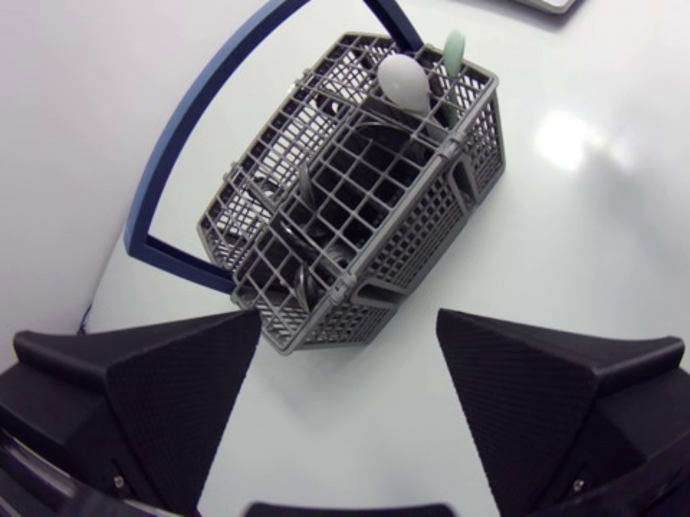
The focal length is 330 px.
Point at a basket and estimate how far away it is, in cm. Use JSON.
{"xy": [328, 243], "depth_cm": 19.4}
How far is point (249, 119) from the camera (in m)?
0.474
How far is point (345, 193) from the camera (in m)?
0.200
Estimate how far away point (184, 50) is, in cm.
51.8
